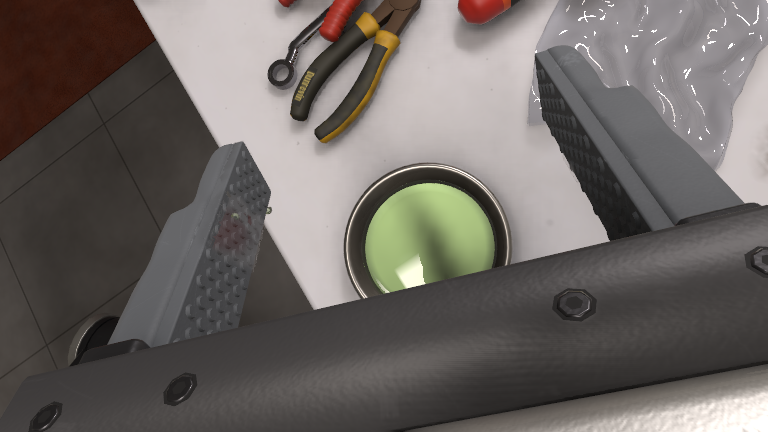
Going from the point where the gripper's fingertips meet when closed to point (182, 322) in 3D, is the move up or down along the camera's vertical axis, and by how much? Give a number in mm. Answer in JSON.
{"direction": "down", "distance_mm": 46}

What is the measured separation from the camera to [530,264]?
2.56 inches

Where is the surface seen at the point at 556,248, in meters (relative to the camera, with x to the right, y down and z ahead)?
(0.111, 0.021, 0.331)

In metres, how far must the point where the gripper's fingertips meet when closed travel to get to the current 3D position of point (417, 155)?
0.210

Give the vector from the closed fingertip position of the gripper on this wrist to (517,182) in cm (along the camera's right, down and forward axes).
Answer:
(8.6, 0.3, 19.1)

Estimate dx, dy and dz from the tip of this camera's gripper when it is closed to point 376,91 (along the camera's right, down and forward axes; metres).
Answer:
(-0.008, -0.064, 0.221)

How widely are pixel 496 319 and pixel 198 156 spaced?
1276 mm

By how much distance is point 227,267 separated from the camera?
12.3 centimetres

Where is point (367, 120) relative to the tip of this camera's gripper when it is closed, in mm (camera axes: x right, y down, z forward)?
(-14, -43, 219)

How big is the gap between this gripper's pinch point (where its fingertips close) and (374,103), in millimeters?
227

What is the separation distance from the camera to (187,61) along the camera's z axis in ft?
1.342

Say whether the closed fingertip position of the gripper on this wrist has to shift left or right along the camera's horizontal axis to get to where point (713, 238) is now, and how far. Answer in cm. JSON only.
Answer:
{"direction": "right", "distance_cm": 3.6}

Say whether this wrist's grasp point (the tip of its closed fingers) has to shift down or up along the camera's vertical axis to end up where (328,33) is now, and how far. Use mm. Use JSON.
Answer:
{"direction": "up", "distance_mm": 102}

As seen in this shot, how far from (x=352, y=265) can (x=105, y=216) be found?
1.153 meters

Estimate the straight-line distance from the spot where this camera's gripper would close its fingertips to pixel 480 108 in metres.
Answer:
0.218

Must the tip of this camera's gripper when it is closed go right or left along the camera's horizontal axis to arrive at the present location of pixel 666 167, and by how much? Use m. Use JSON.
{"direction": "right", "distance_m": 0.046}

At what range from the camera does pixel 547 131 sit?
1.120 ft

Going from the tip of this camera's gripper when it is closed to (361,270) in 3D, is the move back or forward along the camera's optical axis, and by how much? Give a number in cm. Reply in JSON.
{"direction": "forward", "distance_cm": 19.3}

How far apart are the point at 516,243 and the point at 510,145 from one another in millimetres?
66

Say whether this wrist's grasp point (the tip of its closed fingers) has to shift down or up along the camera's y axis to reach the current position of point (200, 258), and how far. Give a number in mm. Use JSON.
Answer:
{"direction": "down", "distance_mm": 35}
